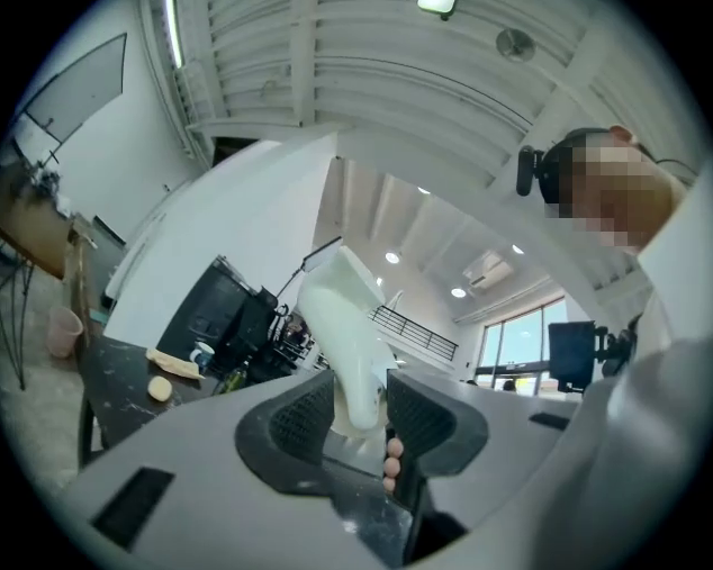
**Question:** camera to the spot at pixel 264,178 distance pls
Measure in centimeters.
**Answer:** Roughly 93.7cm.

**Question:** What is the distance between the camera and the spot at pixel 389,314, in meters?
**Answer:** Roughly 7.311m.

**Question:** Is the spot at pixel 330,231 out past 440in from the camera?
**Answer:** No.

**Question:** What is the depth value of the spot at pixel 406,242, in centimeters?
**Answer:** Roughly 711.8cm.

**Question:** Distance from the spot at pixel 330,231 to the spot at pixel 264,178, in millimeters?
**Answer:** Roughly 7502mm.

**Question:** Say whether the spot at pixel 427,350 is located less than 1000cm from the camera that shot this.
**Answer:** Yes.

